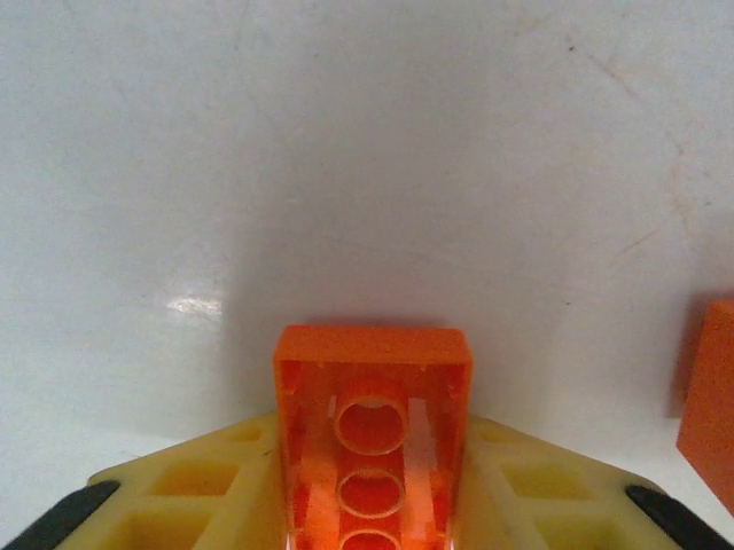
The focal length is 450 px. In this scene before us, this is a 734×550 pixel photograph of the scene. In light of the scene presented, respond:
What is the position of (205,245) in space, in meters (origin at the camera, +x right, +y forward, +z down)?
(-0.028, 0.079, -0.005)

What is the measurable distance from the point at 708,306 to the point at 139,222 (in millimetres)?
102

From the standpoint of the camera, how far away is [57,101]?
71 millimetres

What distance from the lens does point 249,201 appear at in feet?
0.249

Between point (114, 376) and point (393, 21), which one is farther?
point (114, 376)

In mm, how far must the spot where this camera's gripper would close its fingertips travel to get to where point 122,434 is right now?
54

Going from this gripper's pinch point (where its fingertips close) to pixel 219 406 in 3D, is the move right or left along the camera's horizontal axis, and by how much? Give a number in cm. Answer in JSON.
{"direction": "left", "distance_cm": 3.1}

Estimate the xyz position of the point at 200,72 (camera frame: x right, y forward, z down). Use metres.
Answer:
(-0.025, 0.068, -0.031)

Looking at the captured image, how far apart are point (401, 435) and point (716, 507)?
0.079 m

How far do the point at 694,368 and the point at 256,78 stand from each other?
0.295ft

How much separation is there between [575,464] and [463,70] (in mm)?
63

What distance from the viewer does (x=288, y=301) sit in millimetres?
83

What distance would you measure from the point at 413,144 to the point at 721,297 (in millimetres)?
61

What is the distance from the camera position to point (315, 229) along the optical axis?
0.254 ft

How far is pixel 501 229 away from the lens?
0.076m

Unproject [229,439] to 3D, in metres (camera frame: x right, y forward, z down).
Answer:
(-0.024, 0.078, 0.029)

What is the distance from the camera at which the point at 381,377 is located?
0.075m

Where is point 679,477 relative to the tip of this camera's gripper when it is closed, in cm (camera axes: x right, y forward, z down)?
(6.6, 0.1, 1.0)

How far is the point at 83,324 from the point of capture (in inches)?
3.40

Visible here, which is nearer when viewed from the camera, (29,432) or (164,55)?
(164,55)

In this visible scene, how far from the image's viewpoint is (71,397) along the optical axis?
0.093 metres

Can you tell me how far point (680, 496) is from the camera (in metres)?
0.097

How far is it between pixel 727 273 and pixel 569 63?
0.152 ft
